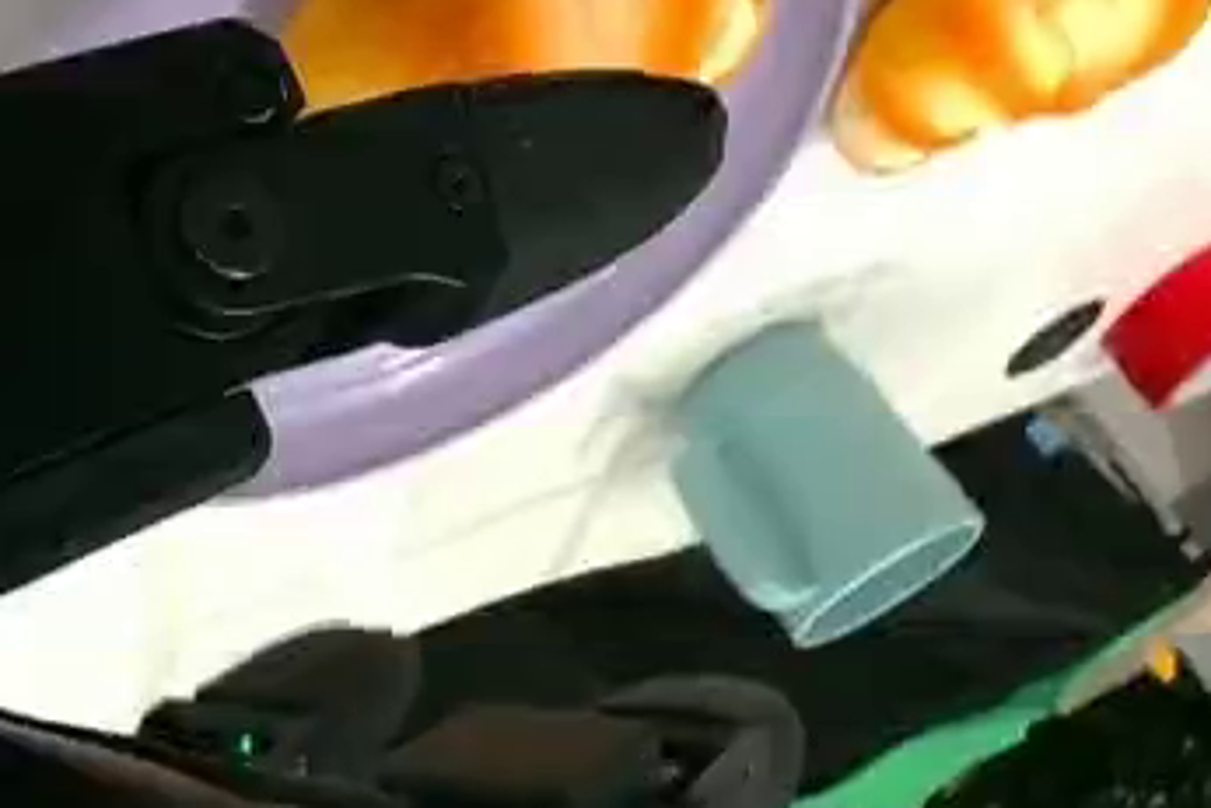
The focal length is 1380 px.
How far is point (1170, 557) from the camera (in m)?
1.124
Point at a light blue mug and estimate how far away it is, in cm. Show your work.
Position in the image: (824, 505)
Edge pixels: (717, 557), (897, 413)
Span in pixels = √((897 − 717)² + (557 − 413)²) = 231 px
True span ≈ 8.2 cm
Distance = focal length × true span ÷ span in pixels = 1380 × 8.2 ÷ 231 = 49.0 cm
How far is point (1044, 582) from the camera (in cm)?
107.0
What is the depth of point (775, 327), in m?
0.488
